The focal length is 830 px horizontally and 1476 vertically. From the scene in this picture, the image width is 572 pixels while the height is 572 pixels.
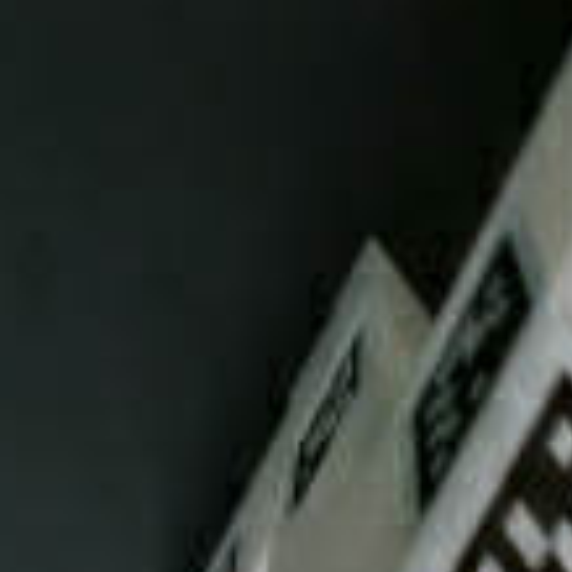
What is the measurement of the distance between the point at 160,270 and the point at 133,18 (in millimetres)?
32

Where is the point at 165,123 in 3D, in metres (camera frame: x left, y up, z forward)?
(0.026, 0.020, 0.190)

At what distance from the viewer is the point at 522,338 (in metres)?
0.091

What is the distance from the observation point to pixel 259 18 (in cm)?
18.4

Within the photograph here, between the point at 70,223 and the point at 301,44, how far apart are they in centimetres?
5.7

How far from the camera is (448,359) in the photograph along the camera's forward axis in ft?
0.363

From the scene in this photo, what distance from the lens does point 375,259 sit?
0.599ft

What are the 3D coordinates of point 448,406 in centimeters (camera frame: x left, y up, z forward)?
(-2.1, -0.9, 10.3)

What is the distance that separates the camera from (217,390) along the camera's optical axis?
0.200 m

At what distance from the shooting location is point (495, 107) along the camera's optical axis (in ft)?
0.597

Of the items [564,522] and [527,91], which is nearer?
[564,522]

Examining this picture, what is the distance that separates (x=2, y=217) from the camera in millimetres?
198

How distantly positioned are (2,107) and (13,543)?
6.0 cm

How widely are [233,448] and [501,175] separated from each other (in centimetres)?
7.3

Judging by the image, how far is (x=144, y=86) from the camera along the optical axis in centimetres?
19.0

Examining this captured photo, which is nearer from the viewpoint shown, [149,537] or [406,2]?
[406,2]

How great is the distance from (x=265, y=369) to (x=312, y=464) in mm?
41

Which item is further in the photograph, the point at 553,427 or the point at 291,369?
the point at 291,369

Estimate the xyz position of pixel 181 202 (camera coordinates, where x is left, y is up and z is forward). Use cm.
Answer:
(2.3, 1.0, 19.3)

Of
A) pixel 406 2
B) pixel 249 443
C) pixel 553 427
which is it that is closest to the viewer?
pixel 553 427

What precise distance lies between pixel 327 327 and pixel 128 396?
4.8 centimetres

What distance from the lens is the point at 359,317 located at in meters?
0.172

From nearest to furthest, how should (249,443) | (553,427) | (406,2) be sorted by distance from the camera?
(553,427)
(406,2)
(249,443)
